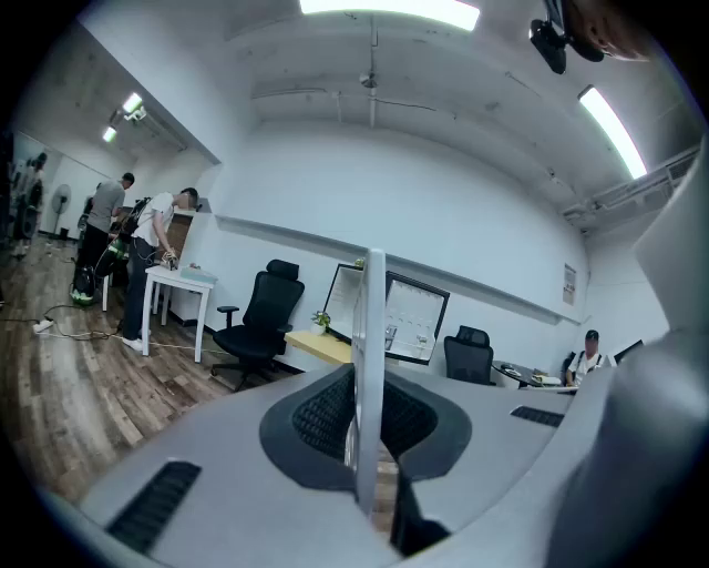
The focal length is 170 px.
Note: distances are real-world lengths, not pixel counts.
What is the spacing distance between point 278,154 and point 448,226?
2.124 metres

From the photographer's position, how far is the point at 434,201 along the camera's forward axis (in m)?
1.530

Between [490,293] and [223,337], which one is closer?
[223,337]

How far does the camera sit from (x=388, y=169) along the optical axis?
157.3cm

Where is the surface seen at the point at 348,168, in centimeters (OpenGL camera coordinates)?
(-7.8, 124.1, -158.8)

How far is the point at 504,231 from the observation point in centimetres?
148.3

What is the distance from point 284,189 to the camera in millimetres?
1594

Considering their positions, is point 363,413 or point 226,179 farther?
point 226,179

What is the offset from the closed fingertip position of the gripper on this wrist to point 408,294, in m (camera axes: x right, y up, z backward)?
(0.280, -0.007, -0.782)

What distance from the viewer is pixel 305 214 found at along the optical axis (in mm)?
1557

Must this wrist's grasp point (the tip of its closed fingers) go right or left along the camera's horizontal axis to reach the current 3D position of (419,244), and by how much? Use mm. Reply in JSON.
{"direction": "right", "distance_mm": 591}

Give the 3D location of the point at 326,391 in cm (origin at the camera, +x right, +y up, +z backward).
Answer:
(-1.5, -5.4, -7.5)

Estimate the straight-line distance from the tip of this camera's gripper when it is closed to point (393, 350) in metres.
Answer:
0.810

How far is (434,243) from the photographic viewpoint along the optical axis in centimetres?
149.6

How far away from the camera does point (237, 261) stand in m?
1.690

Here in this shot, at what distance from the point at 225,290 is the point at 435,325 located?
2138mm

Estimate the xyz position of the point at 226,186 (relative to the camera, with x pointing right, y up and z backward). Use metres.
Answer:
(-1.610, 1.208, -1.610)

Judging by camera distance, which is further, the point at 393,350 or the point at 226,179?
the point at 226,179

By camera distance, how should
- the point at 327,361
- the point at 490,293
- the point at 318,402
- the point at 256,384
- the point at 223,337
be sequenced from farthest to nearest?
the point at 490,293, the point at 256,384, the point at 223,337, the point at 327,361, the point at 318,402

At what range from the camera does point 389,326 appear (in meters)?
0.842

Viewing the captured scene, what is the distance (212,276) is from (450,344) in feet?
7.276

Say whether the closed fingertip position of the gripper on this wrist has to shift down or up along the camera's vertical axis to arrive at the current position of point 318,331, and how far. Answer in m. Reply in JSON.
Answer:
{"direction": "down", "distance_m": 0.233}

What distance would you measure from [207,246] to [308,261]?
53.64 inches

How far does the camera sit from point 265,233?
5.588ft

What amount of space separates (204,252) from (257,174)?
1.148 m

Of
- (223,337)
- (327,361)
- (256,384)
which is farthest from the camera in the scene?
(256,384)

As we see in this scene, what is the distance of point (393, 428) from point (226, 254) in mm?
2300
